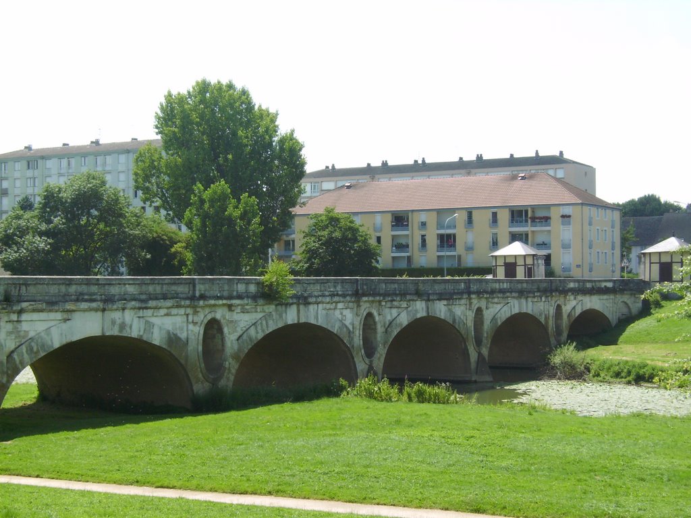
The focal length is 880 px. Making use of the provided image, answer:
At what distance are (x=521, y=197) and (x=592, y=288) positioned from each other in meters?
19.3

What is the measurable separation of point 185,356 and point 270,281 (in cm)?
432

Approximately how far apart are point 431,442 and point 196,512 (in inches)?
305

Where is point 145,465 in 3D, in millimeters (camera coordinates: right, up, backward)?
(-3943, -4063, -17375)

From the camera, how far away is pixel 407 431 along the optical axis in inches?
850

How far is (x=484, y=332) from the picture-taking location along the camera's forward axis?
144 ft

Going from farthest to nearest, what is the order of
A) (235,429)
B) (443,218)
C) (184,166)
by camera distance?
1. (443,218)
2. (184,166)
3. (235,429)

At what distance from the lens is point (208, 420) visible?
22453 millimetres

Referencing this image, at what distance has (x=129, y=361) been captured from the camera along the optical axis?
2656 centimetres

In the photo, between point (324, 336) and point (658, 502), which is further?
point (324, 336)

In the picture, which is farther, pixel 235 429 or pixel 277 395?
pixel 277 395

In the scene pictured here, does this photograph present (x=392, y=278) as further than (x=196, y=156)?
No

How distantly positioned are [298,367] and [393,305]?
4751 mm

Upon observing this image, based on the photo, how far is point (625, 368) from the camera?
4388 centimetres

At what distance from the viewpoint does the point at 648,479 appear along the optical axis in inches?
695

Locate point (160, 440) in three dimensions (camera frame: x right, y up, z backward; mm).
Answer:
(-4140, -4049, -19703)

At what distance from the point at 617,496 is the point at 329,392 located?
13851mm

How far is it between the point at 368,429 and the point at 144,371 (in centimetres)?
822

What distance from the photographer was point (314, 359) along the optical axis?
3475 cm

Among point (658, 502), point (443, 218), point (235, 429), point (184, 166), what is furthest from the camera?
point (443, 218)

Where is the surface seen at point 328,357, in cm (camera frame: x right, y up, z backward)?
(-65, -384, -3444)

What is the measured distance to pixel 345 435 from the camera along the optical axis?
2091cm

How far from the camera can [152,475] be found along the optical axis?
16.6 meters
